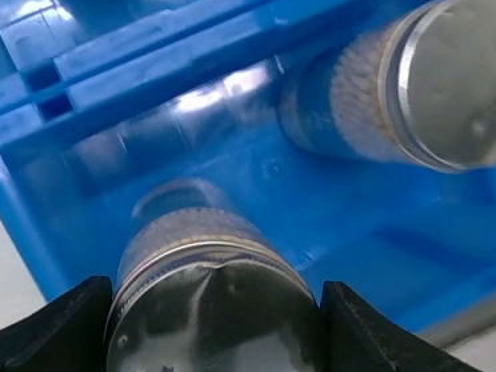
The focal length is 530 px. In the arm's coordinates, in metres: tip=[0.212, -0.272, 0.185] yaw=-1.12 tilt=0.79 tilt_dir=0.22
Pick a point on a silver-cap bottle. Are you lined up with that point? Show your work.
Silver-cap bottle: at (216, 344)
Spot straight below the gripper: (216, 291)
Error right in the picture: about -0.004 m
Error up in the picture: about -0.007 m
Picture right, in the arm's axes = (cos(yaw), sin(yaw)) = (cos(-1.12), sin(-1.12)) = (0.436, -0.900)
Picture up, in the arm's axes = (-sin(yaw), cos(yaw)) = (0.900, 0.436)
Move = error right * picture right + error up * picture up = -0.004 * (0.436, -0.900) + (-0.007) * (0.900, 0.436) = (-0.008, 0.001) m
Target = tip + move = (0.212, -0.272) + (-0.008, 0.001) = (0.204, -0.271) m
Distance to move = sqrt((-0.008)^2 + 0.001^2) = 0.008 m
Lined up (within 0.02 m)? 0.008 < 0.02, so yes
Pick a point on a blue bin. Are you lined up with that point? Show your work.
Blue bin: at (148, 87)
Spot straight below the gripper: (216, 291)
Error right in the picture: about -0.015 m
Error up in the picture: about 0.066 m
Picture right, in the arm's axes = (cos(yaw), sin(yaw)) = (cos(-1.12), sin(-1.12)) = (0.436, -0.900)
Picture up, in the arm's axes = (-sin(yaw), cos(yaw)) = (0.900, 0.436)
Move = error right * picture right + error up * picture up = -0.015 * (0.436, -0.900) + 0.066 * (0.900, 0.436) = (0.053, 0.042) m
Target = tip + move = (0.212, -0.272) + (0.053, 0.042) = (0.265, -0.230) m
Distance to move = sqrt(0.053^2 + 0.042^2) = 0.068 m
Lined up (within 0.02 m)? 0.068 >= 0.02, so no
